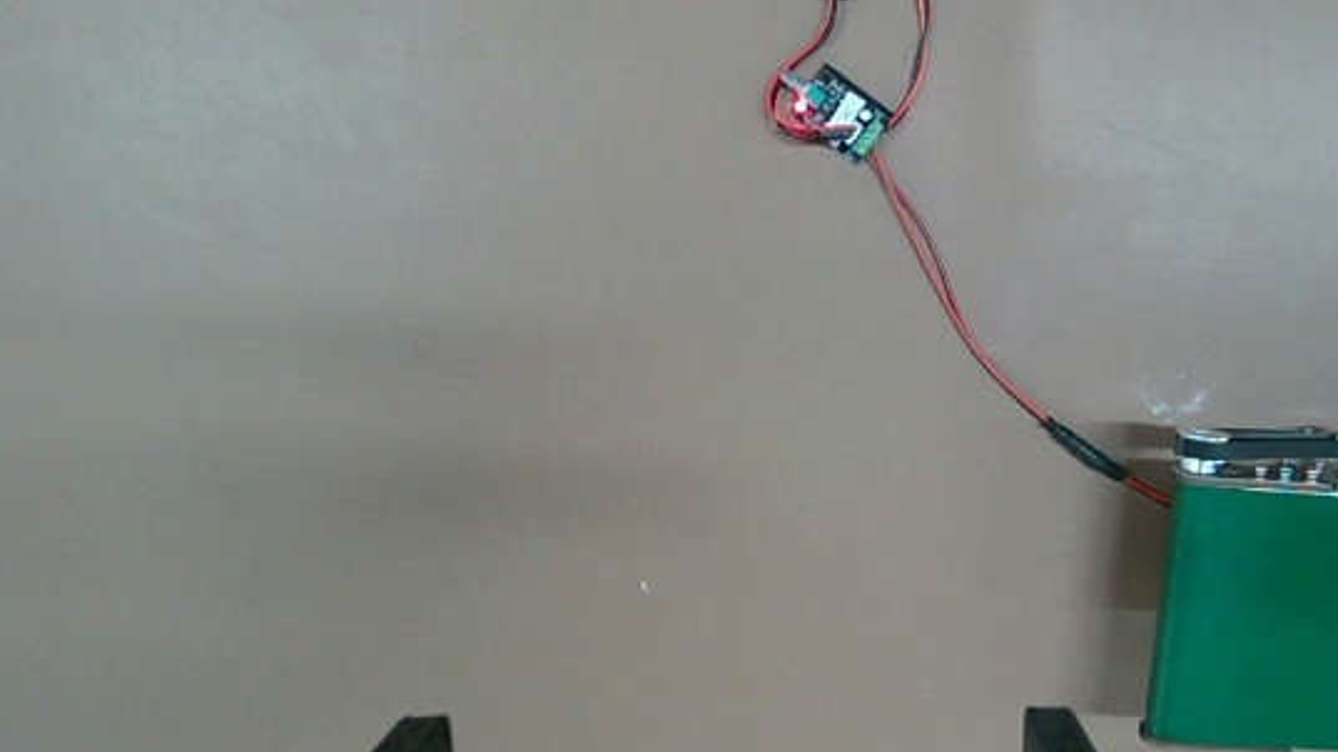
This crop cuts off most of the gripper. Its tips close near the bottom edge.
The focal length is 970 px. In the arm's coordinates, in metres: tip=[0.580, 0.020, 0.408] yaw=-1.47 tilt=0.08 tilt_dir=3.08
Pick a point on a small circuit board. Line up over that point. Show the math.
Small circuit board: pixel (833, 98)
Where the gripper would land: (797, 355)
Gap right in the picture ≈ 0.025 m
Gap up in the picture ≈ 0.148 m
Picture right, in the arm's axes = (cos(yaw), sin(yaw)) = (cos(-1.47), sin(-1.47)) = (0.101, -0.995)
Picture up, in the arm's axes = (-sin(yaw), cos(yaw)) = (0.995, 0.101)
Move = gap right · picture right + gap up · picture up = 0.025 · (0.101, -0.995) + 0.148 · (0.995, 0.101) = (0.150, -0.010) m
New position = tip + move = (0.580, 0.020) + (0.150, -0.010) = (0.730, 0.010) m
Distance to move = √(0.150² + (-0.010)²) = 0.150 m
Lined up before moving (within 0.02 m)? 0.150 ≥ 0.02, so no
